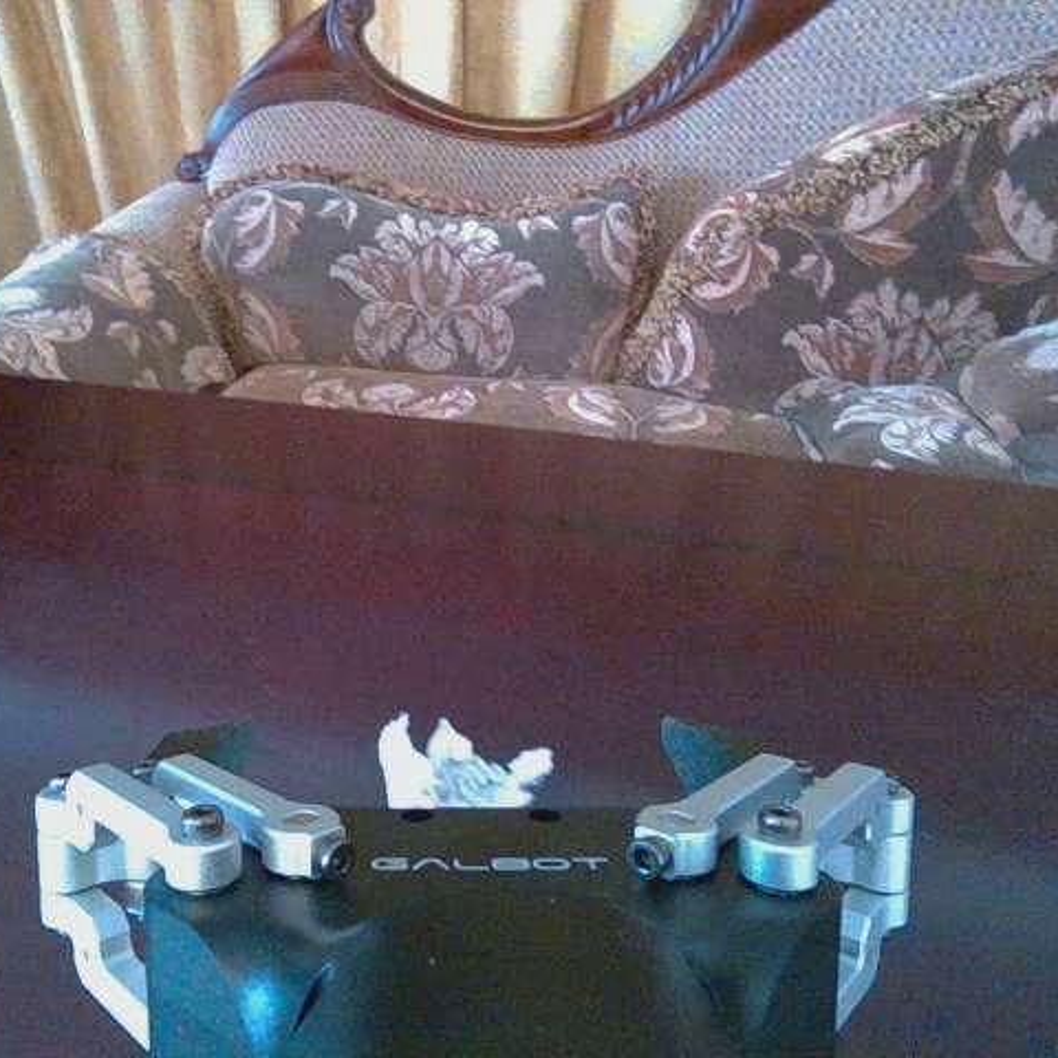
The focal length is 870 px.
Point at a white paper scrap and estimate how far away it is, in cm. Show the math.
Position in the image: (459, 765)
Edges: (380, 762), (554, 762)
Size in the image = 554 - 380 = 174 px
Real size ~ 5.1 cm
Distance from the camera = focal length * real size / size in the image = 870 * 5.1 / 174 = 25.5 cm
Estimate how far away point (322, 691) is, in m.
0.286
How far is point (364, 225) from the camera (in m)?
1.311
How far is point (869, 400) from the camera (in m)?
1.099
